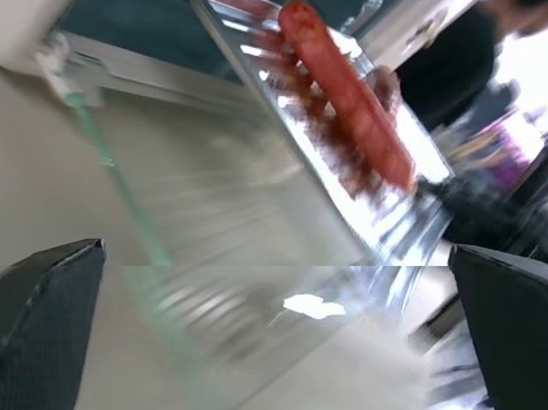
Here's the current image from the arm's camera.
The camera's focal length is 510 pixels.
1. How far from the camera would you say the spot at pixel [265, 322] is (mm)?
252 mm
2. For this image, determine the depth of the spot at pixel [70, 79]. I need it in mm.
197 mm
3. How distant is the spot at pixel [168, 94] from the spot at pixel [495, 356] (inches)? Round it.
8 in
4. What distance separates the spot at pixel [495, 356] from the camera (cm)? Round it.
9 cm
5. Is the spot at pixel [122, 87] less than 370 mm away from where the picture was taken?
yes
